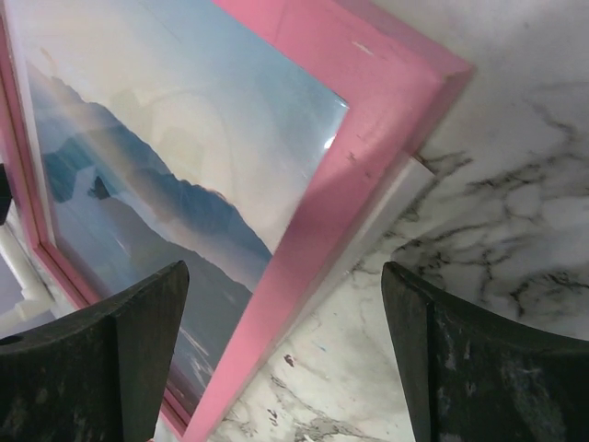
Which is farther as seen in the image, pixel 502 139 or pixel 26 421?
pixel 502 139

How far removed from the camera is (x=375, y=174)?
11.0 centimetres

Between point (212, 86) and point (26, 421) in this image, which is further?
point (212, 86)

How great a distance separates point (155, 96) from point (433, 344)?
17.8 centimetres

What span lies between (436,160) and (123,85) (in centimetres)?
18.0

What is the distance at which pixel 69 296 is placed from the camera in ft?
1.41

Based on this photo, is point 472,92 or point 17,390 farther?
point 472,92

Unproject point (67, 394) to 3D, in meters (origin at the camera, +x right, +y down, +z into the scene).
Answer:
(-0.047, 0.035, 0.073)

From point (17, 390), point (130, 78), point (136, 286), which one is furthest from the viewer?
point (130, 78)

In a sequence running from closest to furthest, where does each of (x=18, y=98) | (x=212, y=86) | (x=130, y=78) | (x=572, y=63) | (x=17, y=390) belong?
(x=17, y=390), (x=572, y=63), (x=212, y=86), (x=130, y=78), (x=18, y=98)

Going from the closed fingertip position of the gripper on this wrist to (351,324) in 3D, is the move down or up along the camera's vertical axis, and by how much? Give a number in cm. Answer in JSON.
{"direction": "down", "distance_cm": 3.1}

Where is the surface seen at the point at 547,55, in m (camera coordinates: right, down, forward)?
(0.064, -0.043, 0.092)

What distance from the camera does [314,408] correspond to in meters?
0.24

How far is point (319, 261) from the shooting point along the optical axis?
14.0 centimetres

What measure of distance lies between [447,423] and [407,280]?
0.145 ft

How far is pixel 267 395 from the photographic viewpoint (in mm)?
272

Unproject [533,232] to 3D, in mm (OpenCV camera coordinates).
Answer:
(74, 3, 111)

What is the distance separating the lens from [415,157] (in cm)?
12.2

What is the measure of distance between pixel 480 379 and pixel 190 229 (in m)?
0.19

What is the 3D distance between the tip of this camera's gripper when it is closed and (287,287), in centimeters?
1.4

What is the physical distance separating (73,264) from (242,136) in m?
0.37

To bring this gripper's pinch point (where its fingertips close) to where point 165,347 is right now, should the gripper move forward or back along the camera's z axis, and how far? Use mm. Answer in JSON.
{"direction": "back", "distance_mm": 24}

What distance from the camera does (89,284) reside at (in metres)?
0.42

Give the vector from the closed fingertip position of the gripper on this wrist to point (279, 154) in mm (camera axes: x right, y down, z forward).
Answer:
(-2, -50, 9)

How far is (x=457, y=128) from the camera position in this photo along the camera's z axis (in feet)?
0.37

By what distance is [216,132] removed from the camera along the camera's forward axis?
17.4 cm

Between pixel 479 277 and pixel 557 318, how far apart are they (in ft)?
0.09
